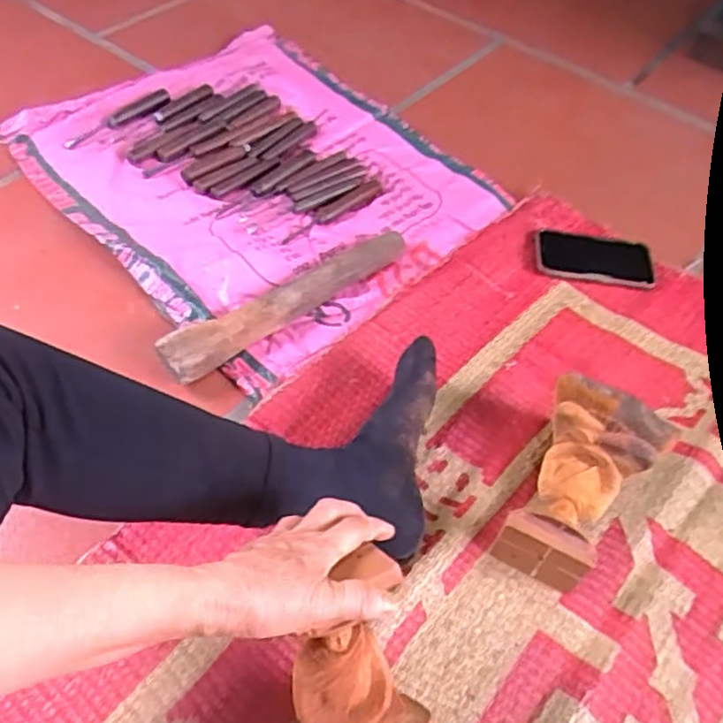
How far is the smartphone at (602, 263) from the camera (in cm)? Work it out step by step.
Edges: (534, 250), (653, 268)
Physical size across the view ≈ 15.1 cm
Size in pixels = √((653 - 534)² + (268 - 250)²) = 120 px
Focal length ≈ 680 px
Depth = focal length · physical size / size in pixels = 680 · 15.1 / 120 = 85.6 cm
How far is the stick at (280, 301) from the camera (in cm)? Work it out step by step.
Edges: (166, 366), (405, 244)
Physical size across the view ≈ 30.8 cm
Size in pixels = √((405 - 166)² + (366 - 244)²) = 268 px
Depth = focal length · physical size / size in pixels = 680 · 30.8 / 268 = 78.1 cm
